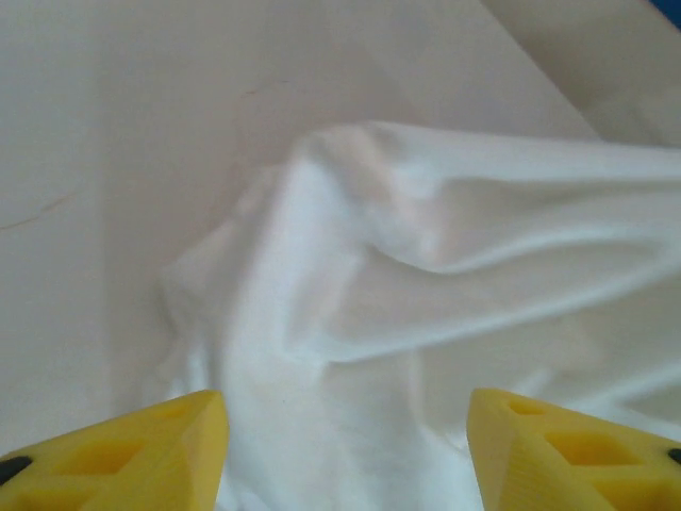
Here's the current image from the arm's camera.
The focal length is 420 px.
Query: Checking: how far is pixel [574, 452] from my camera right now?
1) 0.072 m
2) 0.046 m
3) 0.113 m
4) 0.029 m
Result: 1) 0.072 m
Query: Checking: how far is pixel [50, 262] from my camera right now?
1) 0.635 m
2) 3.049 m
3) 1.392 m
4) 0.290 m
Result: 4) 0.290 m
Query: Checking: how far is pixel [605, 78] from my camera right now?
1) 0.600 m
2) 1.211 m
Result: 1) 0.600 m
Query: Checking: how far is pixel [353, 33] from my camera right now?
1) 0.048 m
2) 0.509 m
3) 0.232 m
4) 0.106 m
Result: 2) 0.509 m
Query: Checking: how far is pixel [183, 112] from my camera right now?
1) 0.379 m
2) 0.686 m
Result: 1) 0.379 m
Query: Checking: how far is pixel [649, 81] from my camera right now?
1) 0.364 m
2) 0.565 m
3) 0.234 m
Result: 2) 0.565 m
